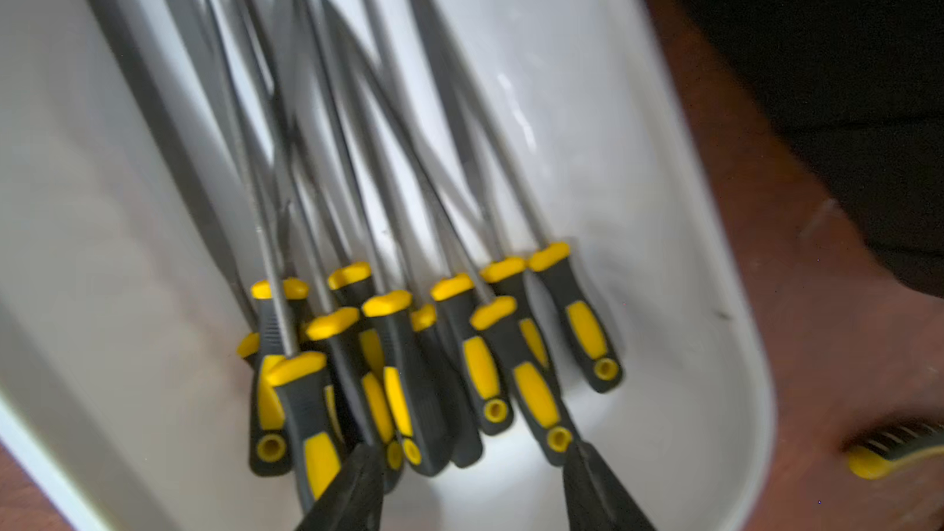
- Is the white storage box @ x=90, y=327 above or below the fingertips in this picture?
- The white storage box @ x=90, y=327 appears above the fingertips in the picture.
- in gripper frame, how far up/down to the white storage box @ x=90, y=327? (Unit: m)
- The gripper's vertical error to the white storage box @ x=90, y=327, expressed in its own frame, is 0.024 metres up.
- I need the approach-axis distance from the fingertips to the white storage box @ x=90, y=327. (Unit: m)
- Depth-wise, along the approach, the white storage box @ x=90, y=327 lies in front of the fingers by 0.021 metres.
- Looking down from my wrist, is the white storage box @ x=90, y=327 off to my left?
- yes
